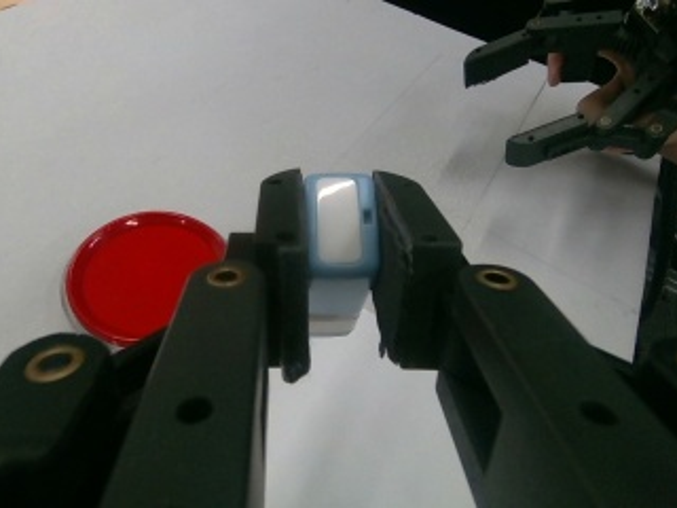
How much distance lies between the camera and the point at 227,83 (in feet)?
1.099

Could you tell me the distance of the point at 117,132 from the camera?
0.921ft

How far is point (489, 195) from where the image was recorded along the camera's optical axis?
1.032 feet

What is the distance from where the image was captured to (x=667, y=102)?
0.249 m

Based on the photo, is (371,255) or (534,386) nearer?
(534,386)

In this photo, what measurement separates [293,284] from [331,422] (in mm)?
130

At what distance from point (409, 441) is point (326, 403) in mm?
39

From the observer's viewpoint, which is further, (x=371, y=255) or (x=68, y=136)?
(x=68, y=136)

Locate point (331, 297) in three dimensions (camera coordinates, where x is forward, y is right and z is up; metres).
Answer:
(0.112, -0.002, -0.011)

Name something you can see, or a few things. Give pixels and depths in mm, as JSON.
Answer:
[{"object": "small blue-and-white block", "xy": [339, 240], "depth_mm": 104}, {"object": "red dish", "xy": [140, 274], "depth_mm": 209}]

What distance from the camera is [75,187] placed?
24.7 centimetres

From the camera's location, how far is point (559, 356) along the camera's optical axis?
64 millimetres

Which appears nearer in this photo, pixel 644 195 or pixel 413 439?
pixel 413 439

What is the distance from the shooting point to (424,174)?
1.033 feet

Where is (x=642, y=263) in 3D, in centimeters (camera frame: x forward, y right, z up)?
(30.3, 19.1, -0.6)

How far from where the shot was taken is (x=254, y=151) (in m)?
0.295

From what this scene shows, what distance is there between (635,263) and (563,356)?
0.934ft

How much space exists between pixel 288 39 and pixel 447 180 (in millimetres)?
195
